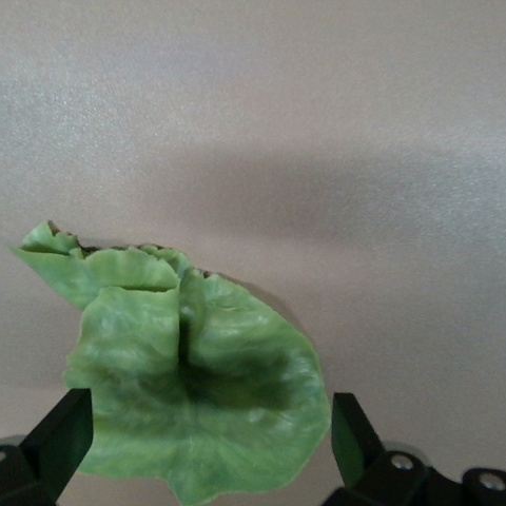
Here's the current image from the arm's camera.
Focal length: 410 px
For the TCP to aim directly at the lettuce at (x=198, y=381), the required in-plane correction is 1 cm to the left and 1 cm up.
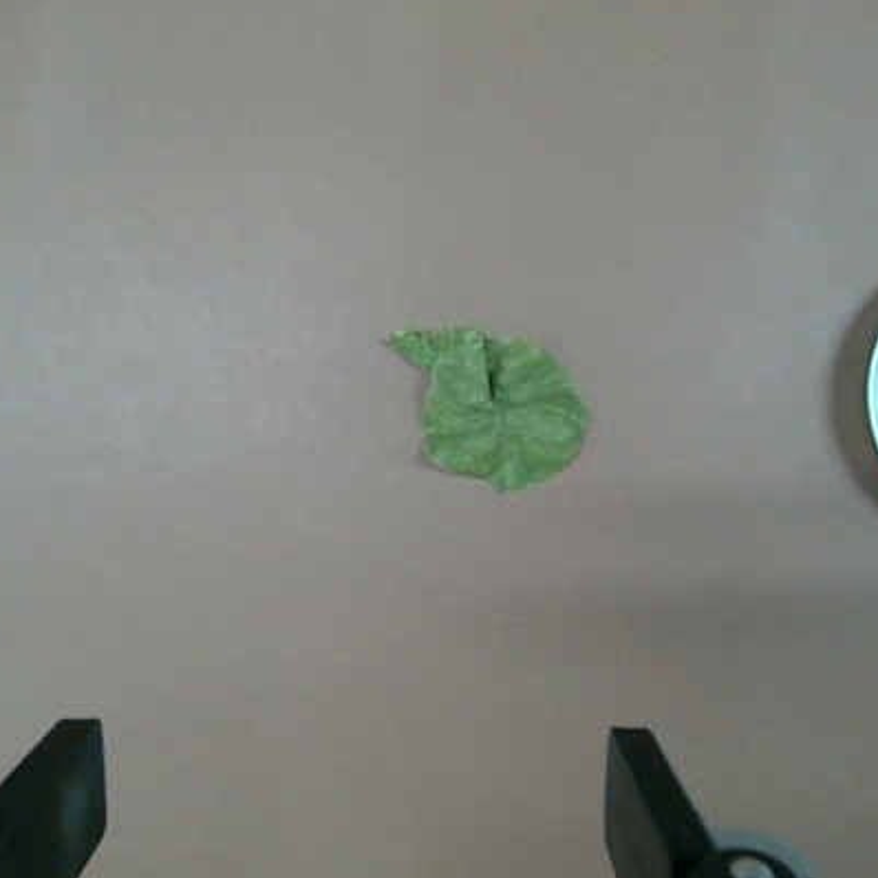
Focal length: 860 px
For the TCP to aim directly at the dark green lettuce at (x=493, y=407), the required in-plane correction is 7 cm to the right and 5 cm up.
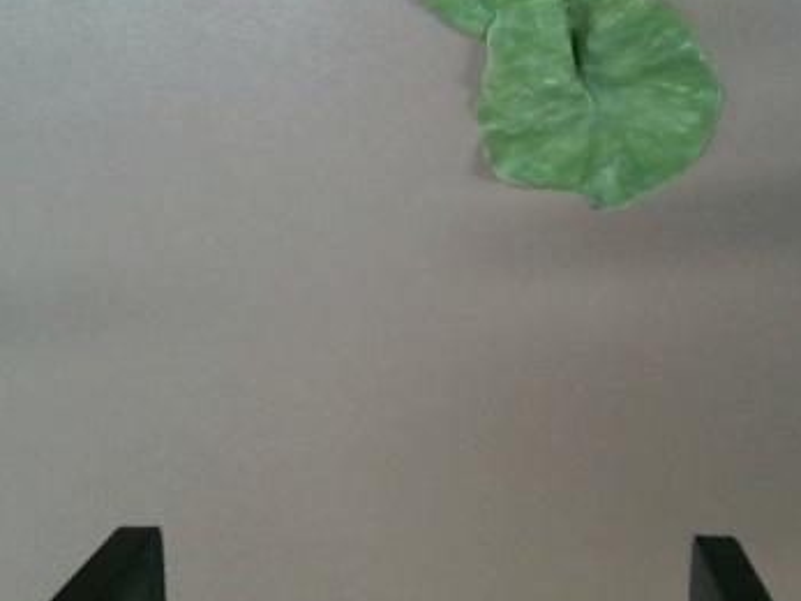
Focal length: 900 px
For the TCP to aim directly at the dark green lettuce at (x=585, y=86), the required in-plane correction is 6 cm to the right and 11 cm up.
